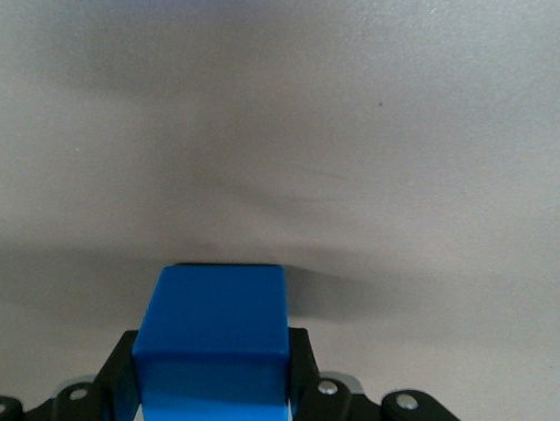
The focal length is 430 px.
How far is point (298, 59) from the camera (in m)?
0.14
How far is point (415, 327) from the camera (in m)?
0.18
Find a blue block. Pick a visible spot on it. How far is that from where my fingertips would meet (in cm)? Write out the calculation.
Where the fingertips would meet: at (214, 348), depth ≈ 16.4 cm
Blue block: at (211, 324), depth ≈ 14.3 cm
Ahead = object depth − fingertip depth = 14.3 − 16.4 = -2.1 cm
Right of the fingertips ≈ 0.0 cm
Down from the fingertips ≈ -1.6 cm
Straight-line distance = √(ahead² + right² + down²) = √((-2.1)² + 0.0² + (-1.6)²) = 2.6 cm
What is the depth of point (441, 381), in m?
0.19
